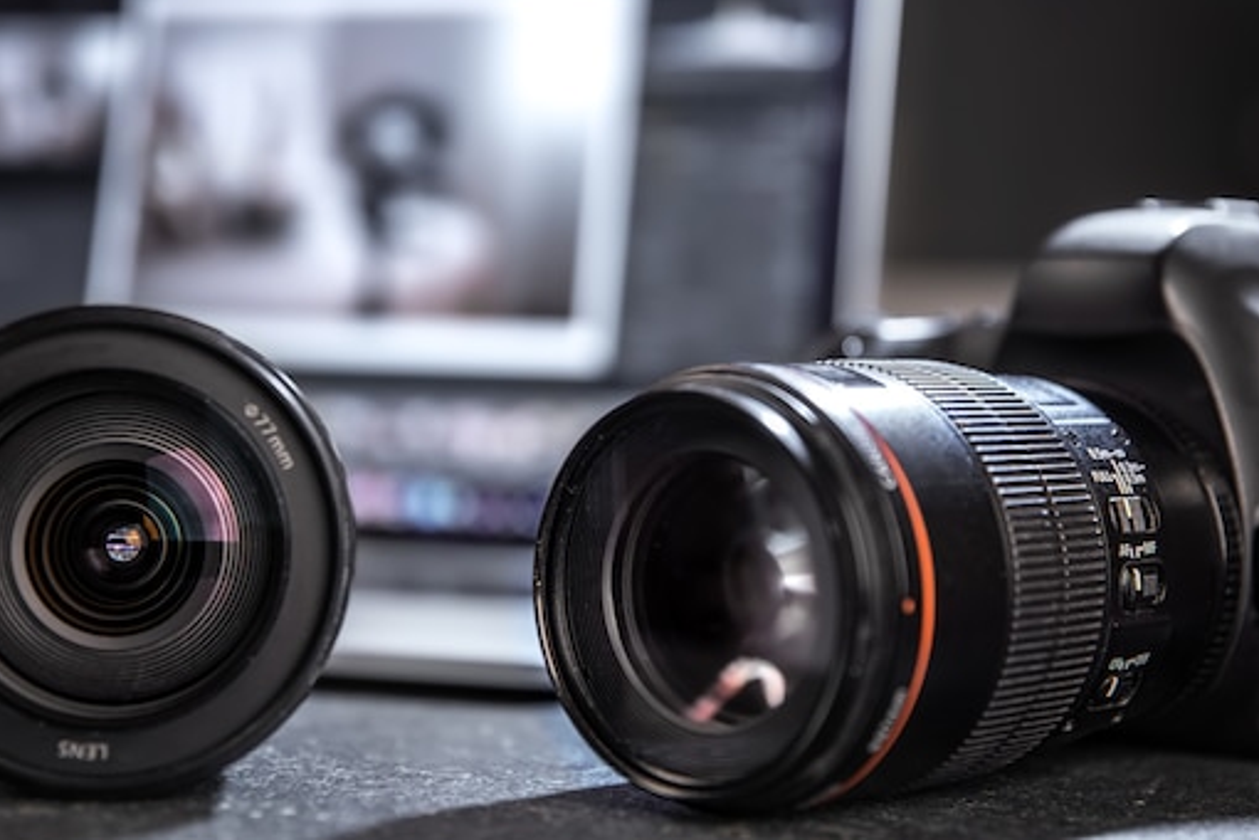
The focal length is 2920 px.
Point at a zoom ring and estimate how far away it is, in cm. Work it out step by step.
Pixel: (1033, 559)
Opposite edges: (1003, 386), (1047, 737)
Span in pixels = √((1047 − 1003)² + (737 − 386)²) = 354 px
True span ≈ 6.8 cm
Distance from the camera = focal length × true span / span in pixels = 2920 × 6.8 / 354 = 56.1 cm
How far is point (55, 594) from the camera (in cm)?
56.2
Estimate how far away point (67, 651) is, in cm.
55.4
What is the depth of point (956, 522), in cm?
53.7
